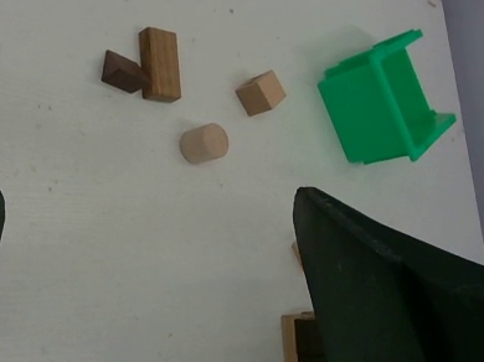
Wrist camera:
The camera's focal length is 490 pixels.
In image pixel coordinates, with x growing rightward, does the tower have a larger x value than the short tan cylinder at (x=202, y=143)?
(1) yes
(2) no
1
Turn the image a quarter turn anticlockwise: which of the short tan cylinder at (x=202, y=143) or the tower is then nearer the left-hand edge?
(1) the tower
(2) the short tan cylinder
2
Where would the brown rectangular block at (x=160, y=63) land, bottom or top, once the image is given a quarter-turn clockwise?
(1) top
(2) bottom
1
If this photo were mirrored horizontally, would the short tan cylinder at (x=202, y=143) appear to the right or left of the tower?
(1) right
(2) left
1
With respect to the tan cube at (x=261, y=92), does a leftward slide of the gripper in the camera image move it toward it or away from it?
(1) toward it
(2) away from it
2
